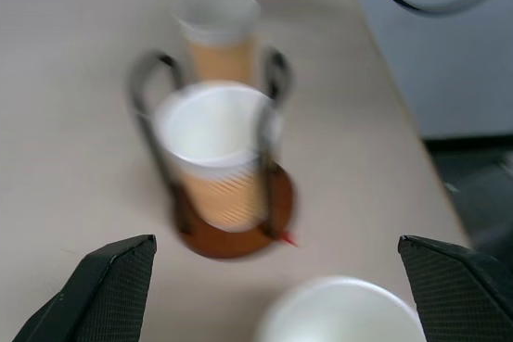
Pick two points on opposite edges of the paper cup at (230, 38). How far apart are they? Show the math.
Physical size: about 6.4 cm
Edge pixels: (184, 35), (256, 40)
Size in pixels = sqrt((256 - 184)^2 + (40 - 35)^2) = 72 px
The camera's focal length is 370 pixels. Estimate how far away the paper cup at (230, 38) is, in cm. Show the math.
Depth = focal length * physical size / size in pixels = 370 * 6.4 / 72 = 32.9 cm
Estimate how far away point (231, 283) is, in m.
0.257
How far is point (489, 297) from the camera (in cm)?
6.6
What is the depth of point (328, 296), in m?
0.200
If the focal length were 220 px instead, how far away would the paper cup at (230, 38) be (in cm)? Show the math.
Depth = focal length * physical size / size in pixels = 220 * 6.4 / 72 = 19.6 cm
